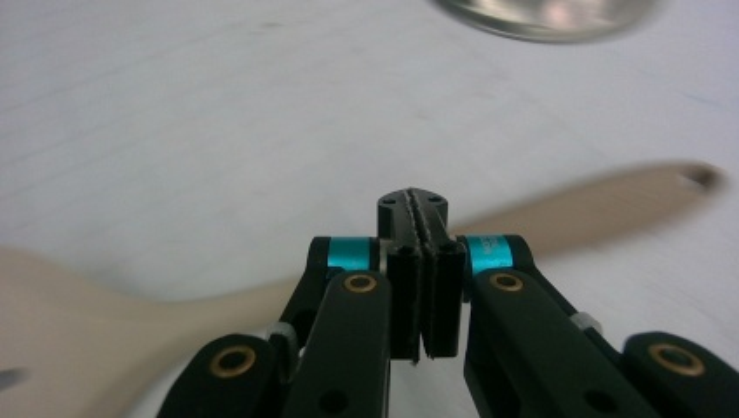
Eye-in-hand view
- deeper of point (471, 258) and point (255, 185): point (255, 185)
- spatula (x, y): (602, 209)
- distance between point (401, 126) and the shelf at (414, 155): no shelf in view
